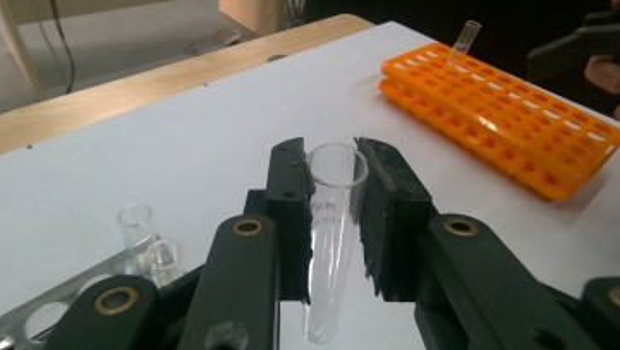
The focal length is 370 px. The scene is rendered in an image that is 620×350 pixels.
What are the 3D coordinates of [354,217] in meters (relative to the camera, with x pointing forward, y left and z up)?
(0.096, -0.011, -0.011)

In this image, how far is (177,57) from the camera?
177.9 centimetres

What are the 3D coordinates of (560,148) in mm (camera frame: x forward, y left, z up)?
(366, -240, 26)

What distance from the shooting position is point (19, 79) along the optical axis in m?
1.547

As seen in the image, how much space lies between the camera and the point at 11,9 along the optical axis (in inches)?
46.35

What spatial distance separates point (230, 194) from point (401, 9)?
48.83 inches

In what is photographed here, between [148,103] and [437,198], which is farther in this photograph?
[148,103]

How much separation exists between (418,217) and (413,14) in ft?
4.586

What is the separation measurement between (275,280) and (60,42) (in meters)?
1.737

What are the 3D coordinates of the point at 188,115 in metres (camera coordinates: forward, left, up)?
(0.406, 0.136, 0.066)

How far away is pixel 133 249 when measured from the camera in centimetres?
18.2

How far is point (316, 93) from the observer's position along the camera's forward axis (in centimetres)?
47.2

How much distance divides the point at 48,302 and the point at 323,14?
147.0 cm

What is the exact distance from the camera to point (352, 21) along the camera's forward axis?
2.303ft

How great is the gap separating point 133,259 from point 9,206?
0.180m

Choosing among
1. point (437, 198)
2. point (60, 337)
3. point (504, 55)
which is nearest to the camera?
point (60, 337)

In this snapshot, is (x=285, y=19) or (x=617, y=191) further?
(x=285, y=19)

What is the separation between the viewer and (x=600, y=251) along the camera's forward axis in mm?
344

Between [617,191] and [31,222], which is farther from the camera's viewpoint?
[617,191]

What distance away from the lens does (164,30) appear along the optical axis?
77.77 inches

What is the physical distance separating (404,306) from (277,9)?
1.819 metres

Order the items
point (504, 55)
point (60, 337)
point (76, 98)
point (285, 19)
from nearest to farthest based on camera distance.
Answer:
point (60, 337), point (76, 98), point (504, 55), point (285, 19)

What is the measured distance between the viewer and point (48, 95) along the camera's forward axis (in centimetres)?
142.8
